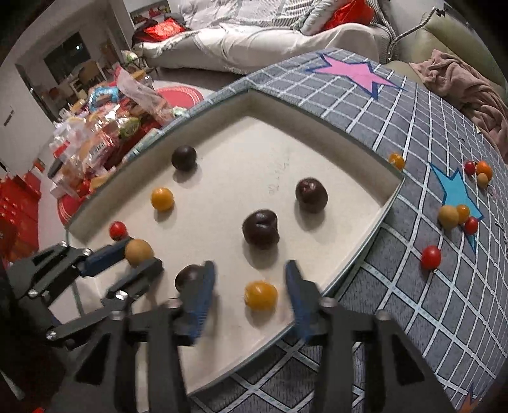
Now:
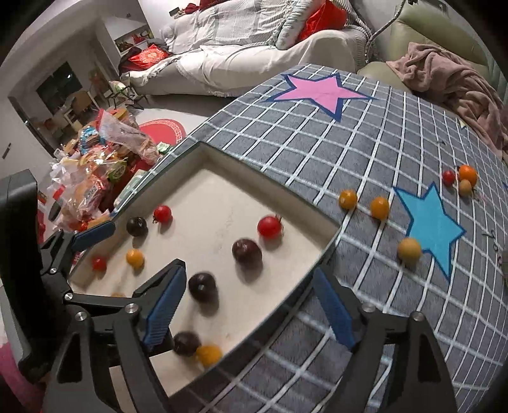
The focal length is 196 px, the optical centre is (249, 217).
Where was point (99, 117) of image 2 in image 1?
[116, 75]
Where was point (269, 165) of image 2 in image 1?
hidden
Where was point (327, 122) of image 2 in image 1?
[366, 98]
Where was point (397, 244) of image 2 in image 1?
[437, 211]
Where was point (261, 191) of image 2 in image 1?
[318, 140]
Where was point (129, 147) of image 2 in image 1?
[144, 106]
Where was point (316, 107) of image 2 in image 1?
[354, 84]
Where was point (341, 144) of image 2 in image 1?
[382, 118]
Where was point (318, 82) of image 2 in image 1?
[352, 65]
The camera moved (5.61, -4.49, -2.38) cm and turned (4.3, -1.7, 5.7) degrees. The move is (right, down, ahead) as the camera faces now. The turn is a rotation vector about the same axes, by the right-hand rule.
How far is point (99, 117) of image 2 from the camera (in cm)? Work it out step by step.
In image 1: (116, 75)
Lens distortion: too large to triangulate
Depth by eye ≈ 43.7 cm
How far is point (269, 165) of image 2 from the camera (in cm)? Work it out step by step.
In image 1: hidden, so can't triangulate
Depth by eye ≈ 24.2 cm
